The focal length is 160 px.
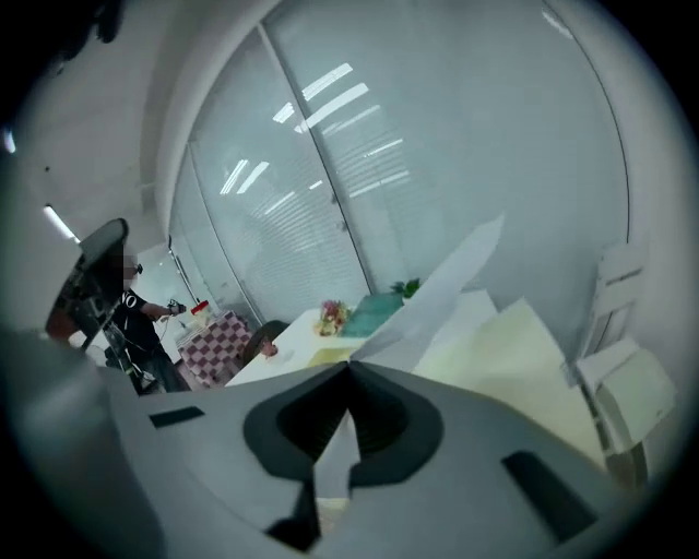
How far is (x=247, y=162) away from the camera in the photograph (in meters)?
0.653

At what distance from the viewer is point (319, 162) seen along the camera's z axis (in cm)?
52.2

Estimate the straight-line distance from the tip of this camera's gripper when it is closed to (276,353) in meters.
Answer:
0.470

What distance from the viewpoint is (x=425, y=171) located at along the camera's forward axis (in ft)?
1.367

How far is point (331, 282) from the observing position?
2.471 ft

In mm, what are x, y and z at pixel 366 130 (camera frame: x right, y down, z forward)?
(50, -473, 424)

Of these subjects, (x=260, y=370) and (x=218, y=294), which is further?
(x=218, y=294)

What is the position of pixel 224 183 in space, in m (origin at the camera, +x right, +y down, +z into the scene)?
(-0.777, -0.580, 0.789)

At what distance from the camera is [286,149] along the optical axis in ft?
1.802

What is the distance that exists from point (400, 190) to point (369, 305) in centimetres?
40.6

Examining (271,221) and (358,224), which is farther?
(271,221)

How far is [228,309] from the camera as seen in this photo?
1530mm

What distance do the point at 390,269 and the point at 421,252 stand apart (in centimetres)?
12.8

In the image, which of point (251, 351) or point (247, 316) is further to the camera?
point (247, 316)

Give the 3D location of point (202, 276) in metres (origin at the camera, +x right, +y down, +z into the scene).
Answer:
(-1.752, -0.014, 1.571)

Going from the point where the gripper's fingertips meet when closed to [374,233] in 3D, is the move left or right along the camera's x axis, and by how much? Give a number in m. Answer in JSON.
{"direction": "right", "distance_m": 0.090}

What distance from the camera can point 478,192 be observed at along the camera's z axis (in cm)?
37.3

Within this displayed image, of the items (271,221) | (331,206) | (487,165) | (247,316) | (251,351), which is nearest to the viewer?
(487,165)

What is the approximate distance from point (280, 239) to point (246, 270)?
0.474 meters

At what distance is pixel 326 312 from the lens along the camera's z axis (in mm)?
527

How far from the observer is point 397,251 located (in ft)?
1.862

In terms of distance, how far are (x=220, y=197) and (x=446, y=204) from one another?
1.260 metres

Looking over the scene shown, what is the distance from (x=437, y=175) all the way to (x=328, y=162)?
0.375 meters

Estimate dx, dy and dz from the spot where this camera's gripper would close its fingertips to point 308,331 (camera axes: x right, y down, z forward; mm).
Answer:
(-161, 160, 524)

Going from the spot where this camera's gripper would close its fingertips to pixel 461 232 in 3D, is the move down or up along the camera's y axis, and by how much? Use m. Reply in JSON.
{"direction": "up", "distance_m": 0.195}

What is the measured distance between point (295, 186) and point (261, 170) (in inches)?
9.16

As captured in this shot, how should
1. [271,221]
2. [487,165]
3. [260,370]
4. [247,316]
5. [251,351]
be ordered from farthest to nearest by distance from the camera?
[247,316], [251,351], [271,221], [260,370], [487,165]
